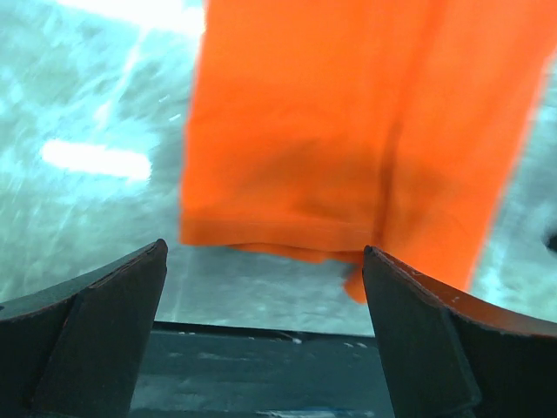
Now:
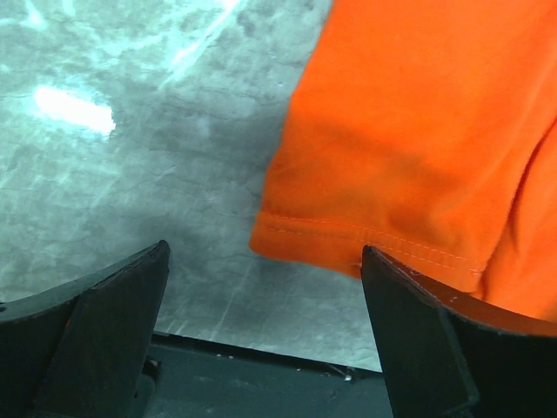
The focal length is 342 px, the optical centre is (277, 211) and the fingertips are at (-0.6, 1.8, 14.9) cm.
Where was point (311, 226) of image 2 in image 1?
[226, 218]
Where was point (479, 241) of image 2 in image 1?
[360, 209]
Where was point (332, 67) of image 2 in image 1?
[210, 99]
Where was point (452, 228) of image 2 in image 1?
[337, 203]
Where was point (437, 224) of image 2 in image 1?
[323, 201]
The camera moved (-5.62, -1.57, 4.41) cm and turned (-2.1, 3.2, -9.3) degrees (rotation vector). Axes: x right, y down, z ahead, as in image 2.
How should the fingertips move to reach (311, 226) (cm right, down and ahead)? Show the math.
In image 1: (226, 218)
Lens distortion: small
Without the rotation = (226, 218) rotated by (2.1, -3.2, 9.3) degrees = (207, 196)
Shift in x = 207 - 311 = -104 px
Pixels from centre = 207 - 277 = -70 px
Depth = (focal length · move right - pixels from centre · move ahead) / shift = (342 · (-5.62) - (-70) · 4.41) / (-104) = (-1922.04 - (-308.7)) / (-104) = -1613.34 / (-104) = 15.5 cm
Right of the camera = (x - centre x) · depth / focal length = (311 - 277) · 15.5 / 342 = 1.5 cm
Down from the camera = (y - centre y) · depth / focal length = (226 - 211) · 15.5 / 342 = 0.7 cm
Offset = (right, down, depth) - fingertips = (1.5, 0.7, 15.5) - (-0.6, 1.8, 14.9) = (2.1, -1.1, 0.6) cm
Between the fingers? maybe
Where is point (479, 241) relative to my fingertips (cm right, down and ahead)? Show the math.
In image 1: (360, 209)
Lens distortion: small
Without the rotation = (360, 209) rotated by (2.1, -3.2, 9.3) degrees = (340, 208)
Shift in x = 340 - 479 = -139 px
Pixels from centre = 340 - 277 = 63 px
Depth = (focal length · move right - pixels from centre · move ahead) / shift = (342 · (-5.62) - 63 · 4.41) / (-139) = (-1922.04 - 277.83) / (-139) = -2199.87 / (-139) = 15.8 cm
Right of the camera = (x - centre x) · depth / focal length = (479 - 277) · 15.8 / 342 = 9.3 cm
Down from the camera = (y - centre y) · depth / focal length = (241 - 211) · 15.8 / 342 = 1.4 cm
Offset = (right, down, depth) - fingertips = (9.3, 1.4, 15.8) - (-0.6, 1.8, 14.9) = (9.9, -0.4, 0.9) cm
Between the fingers? no
